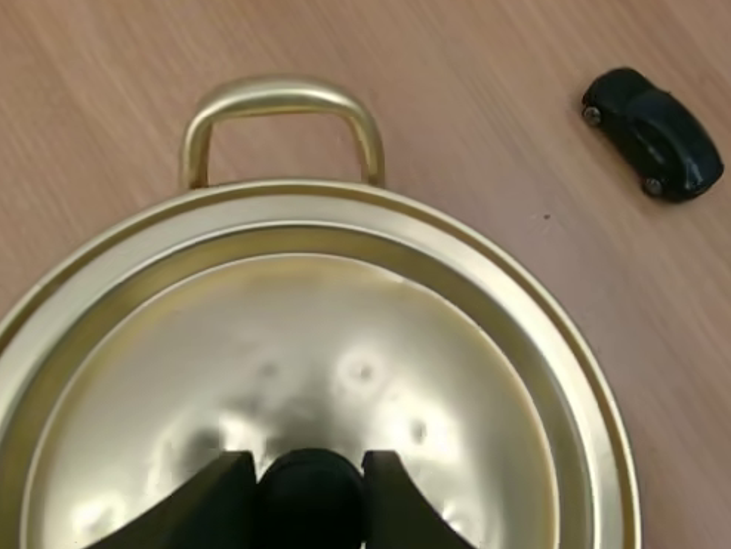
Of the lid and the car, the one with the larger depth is the car.
